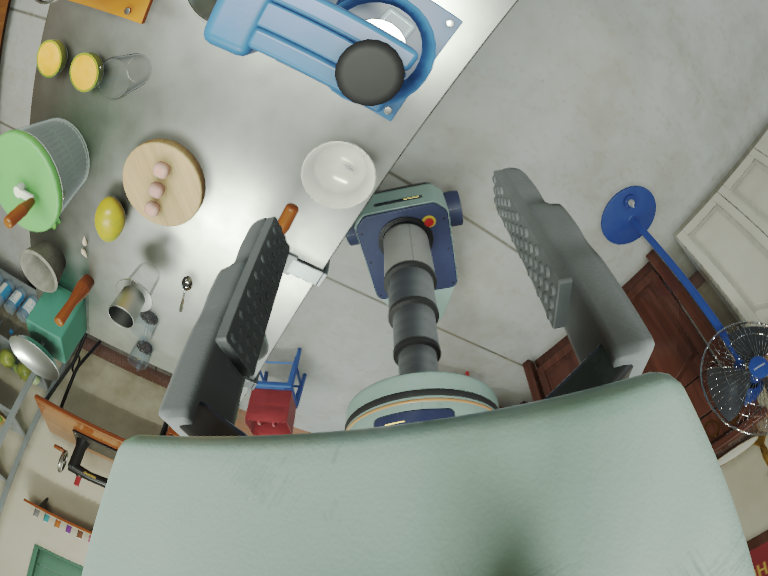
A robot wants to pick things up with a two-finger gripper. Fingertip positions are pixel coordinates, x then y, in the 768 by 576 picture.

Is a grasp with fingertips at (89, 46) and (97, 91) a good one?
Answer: Yes

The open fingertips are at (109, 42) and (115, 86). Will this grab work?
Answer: No

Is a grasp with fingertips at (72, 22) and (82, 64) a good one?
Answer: No

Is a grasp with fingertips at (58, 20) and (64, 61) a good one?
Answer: No

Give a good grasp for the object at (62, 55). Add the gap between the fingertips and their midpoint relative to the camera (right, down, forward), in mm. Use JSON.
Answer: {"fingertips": [[56, 33], [61, 77]], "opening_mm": 90, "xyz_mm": [-603, -430, 413]}

